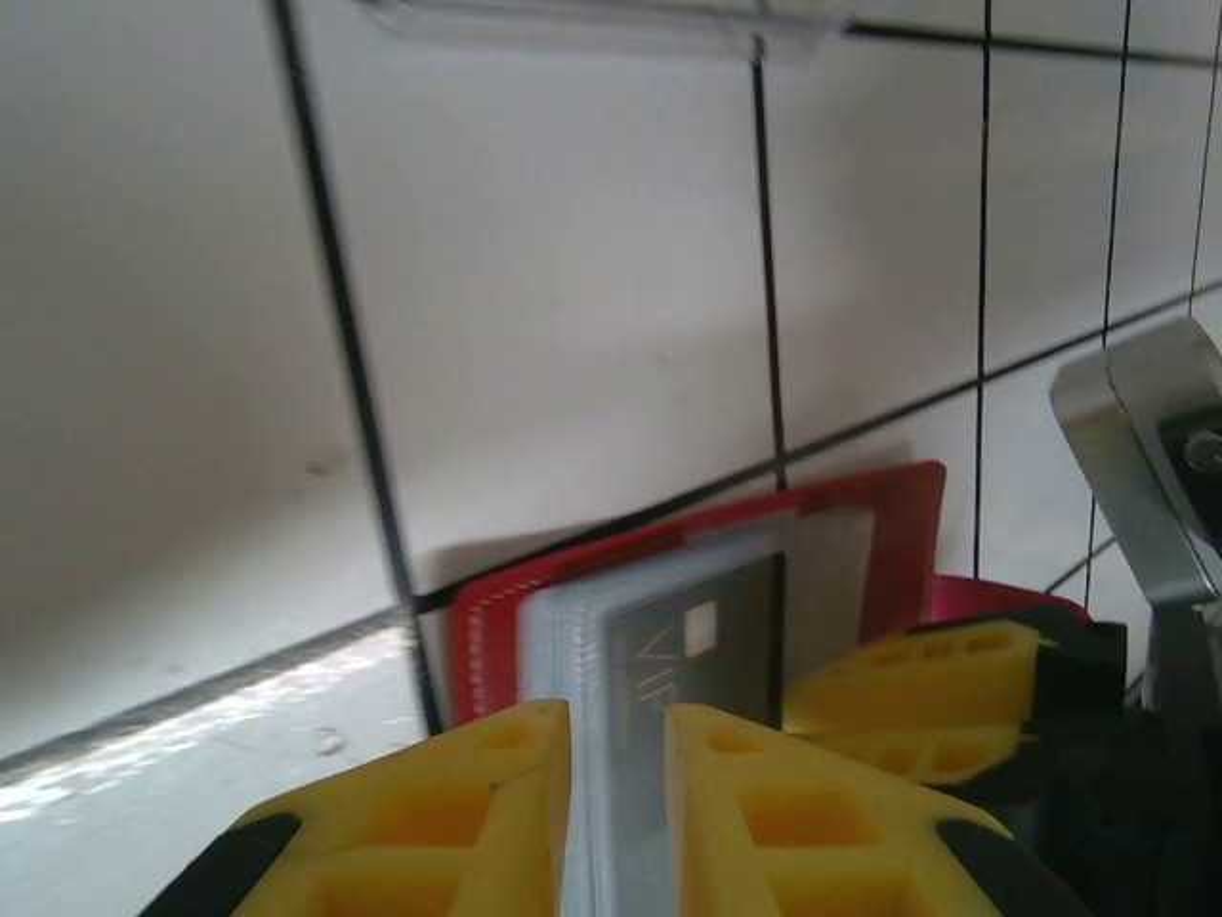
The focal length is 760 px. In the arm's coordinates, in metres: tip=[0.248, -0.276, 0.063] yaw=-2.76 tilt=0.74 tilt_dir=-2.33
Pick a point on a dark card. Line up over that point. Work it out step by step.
Dark card: pixel (722, 640)
Going straight down, the gripper lands at: (424, 613)
Gap right in the image ≈ 0.063 m
Gap up in the image ≈ -0.018 m
Image right, in the arm's axes = (cos(yaw), sin(yaw)) = (cos(-2.76), sin(-2.76)) = (-0.928, -0.372)
Image up, in the arm's axes = (-sin(yaw), cos(yaw)) = (0.372, -0.928)
Move = gap right × image right + gap up × image up = 0.063 × (-0.928, -0.372) + (-0.018) × (0.372, -0.928) = (-0.065, -0.007) m
New position = tip + move = (0.248, -0.276) + (-0.065, -0.007) = (0.183, -0.283) m
Distance to move = √((-0.065)² + (-0.007)²) = 0.065 m
Lined up to begin with (within 0.02 m)? 0.065 ≥ 0.02, so no
